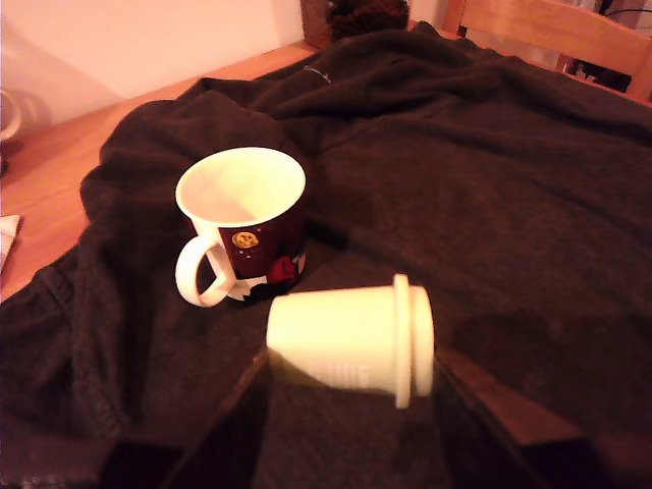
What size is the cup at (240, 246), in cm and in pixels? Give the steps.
True size ~ 10.3 cm
Opposite edges: (240, 148), (240, 300)
Apparent size = 300 - 148 = 152 px
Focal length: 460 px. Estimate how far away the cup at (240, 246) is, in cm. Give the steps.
Depth = focal length * true size / apparent size = 460 * 10.3 / 152 = 31.2 cm
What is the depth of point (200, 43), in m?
0.596
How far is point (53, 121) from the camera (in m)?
0.535
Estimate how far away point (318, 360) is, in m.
0.121
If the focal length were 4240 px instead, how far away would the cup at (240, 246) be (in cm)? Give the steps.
Depth = focal length * true size / apparent size = 4240 * 10.3 / 152 = 287.3 cm
